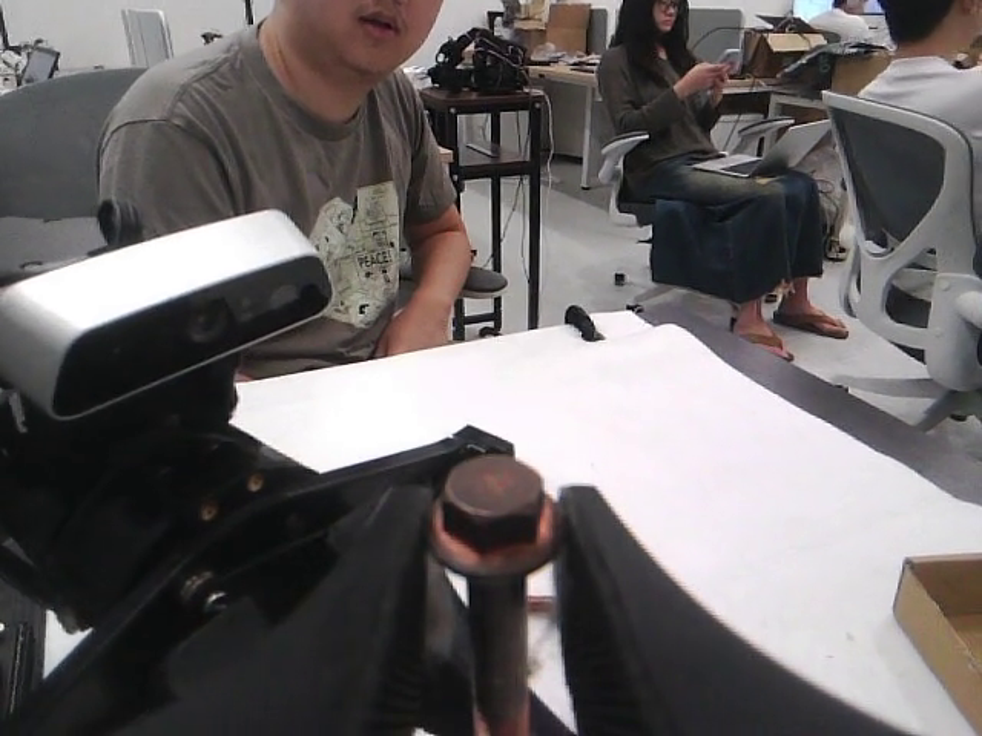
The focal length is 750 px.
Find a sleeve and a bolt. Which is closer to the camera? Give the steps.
Sleeve: pixel (161, 169), depth ≈ 66.9 cm
Bolt: pixel (493, 499), depth ≈ 11.0 cm
Compare the depths: 11.0 < 66.9
Closer to the camera: bolt
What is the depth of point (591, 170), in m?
4.418
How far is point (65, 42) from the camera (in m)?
3.321
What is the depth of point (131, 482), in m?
0.191
